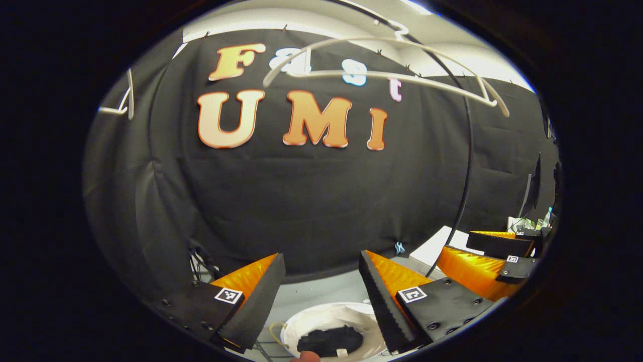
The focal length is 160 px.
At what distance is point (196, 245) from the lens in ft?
2.214

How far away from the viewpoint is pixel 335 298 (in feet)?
3.006

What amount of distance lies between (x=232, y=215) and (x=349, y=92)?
98.4 centimetres

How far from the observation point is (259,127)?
0.648 m

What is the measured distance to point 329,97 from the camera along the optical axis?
72.3 cm

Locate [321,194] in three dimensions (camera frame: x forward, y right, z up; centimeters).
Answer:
(83.9, 0.7, -6.8)

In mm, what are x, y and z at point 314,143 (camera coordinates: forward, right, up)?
(752, -30, 218)

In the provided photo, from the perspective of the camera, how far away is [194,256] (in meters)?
0.648

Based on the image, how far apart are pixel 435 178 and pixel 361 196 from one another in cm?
78.5

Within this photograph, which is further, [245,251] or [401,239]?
[401,239]

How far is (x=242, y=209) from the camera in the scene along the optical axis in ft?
2.432

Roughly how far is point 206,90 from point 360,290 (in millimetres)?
1771

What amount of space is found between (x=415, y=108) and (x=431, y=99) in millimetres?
260

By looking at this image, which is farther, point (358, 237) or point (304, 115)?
point (358, 237)

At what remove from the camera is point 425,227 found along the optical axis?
1297 millimetres

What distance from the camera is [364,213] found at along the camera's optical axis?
38.77 inches

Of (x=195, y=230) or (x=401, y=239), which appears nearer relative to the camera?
(x=195, y=230)
